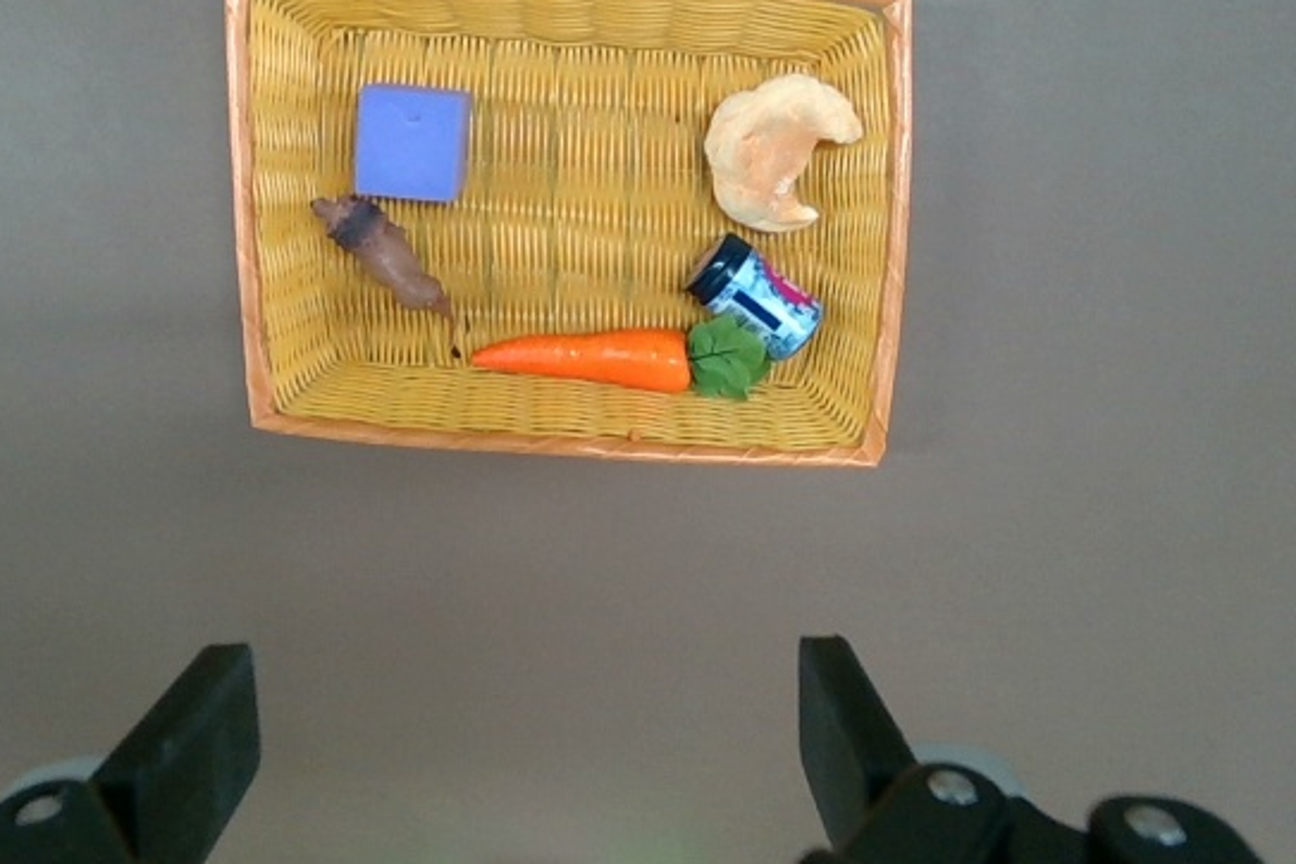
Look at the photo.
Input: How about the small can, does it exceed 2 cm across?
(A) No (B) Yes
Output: (B)
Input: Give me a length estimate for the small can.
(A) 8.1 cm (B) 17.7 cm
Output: (A)
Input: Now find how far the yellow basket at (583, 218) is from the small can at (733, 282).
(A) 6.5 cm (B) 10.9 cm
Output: (B)
